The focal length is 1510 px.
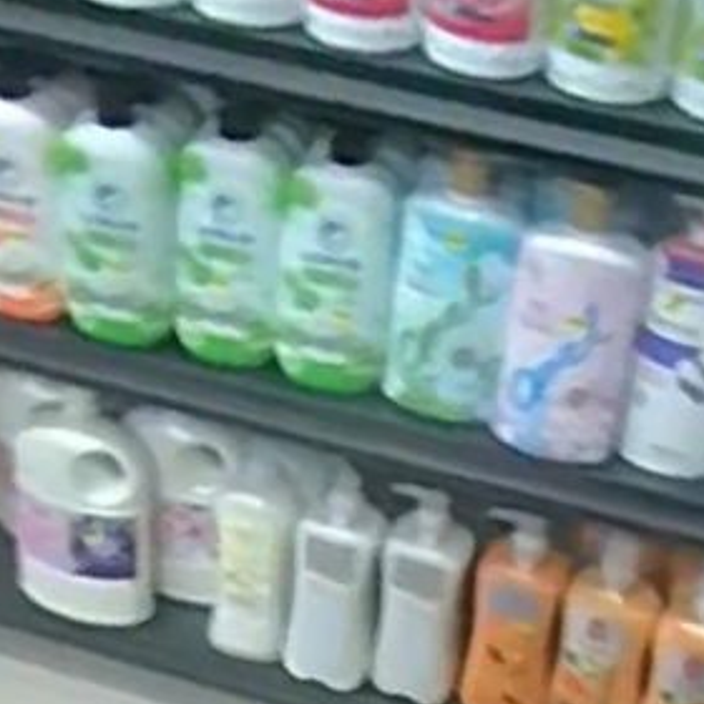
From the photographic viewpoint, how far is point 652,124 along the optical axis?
3.854 ft

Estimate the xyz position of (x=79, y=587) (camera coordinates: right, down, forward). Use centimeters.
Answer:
(-30.2, 26.1, 168.3)

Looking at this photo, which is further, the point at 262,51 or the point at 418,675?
the point at 418,675

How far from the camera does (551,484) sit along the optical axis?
142.3cm

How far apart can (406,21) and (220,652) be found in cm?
77.0

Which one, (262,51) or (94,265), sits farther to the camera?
(94,265)

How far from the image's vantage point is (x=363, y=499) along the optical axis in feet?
5.038

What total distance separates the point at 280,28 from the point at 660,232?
0.357 metres

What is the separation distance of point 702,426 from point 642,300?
0.141 metres

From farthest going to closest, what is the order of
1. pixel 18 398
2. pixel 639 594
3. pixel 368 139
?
pixel 18 398, pixel 639 594, pixel 368 139

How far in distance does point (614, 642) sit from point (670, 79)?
60.1 centimetres

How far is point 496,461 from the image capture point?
4.707ft

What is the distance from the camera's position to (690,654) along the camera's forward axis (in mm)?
1444

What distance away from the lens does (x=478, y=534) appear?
1.513 m

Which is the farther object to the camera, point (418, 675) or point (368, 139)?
point (418, 675)

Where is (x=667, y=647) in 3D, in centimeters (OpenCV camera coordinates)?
(31.0, 28.9, 145.3)

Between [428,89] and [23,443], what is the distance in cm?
66.2

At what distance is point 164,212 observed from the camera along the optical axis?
139.8 cm

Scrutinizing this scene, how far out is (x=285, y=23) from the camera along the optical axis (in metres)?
1.226

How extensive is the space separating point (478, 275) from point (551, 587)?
1.169 feet

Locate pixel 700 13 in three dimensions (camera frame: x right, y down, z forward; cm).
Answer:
(25.4, -24.5, 111.9)

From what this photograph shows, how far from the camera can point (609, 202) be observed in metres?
1.281

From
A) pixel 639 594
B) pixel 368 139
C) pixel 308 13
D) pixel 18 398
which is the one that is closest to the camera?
pixel 308 13
